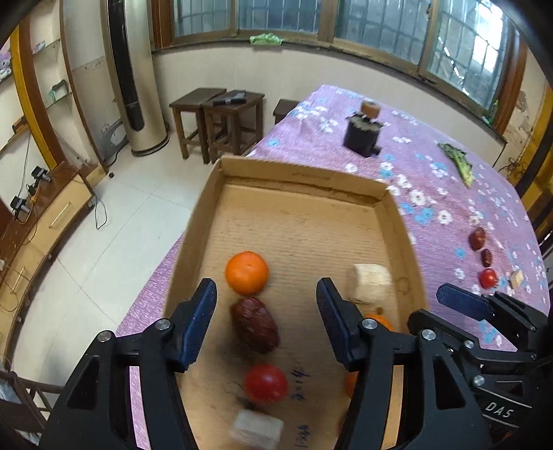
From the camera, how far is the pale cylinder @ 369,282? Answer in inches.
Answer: That's 6.0 inches.
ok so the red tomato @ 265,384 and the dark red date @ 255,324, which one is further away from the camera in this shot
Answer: the dark red date
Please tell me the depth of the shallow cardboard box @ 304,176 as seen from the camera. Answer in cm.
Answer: It's roughly 22.8 centimeters from the lens.
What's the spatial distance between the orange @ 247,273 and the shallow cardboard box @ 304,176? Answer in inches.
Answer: It comes to 5.1 inches.
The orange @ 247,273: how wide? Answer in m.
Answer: Around 0.033 meters, I'd say.
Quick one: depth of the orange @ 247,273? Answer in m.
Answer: The camera is 0.152 meters from the orange @ 247,273.
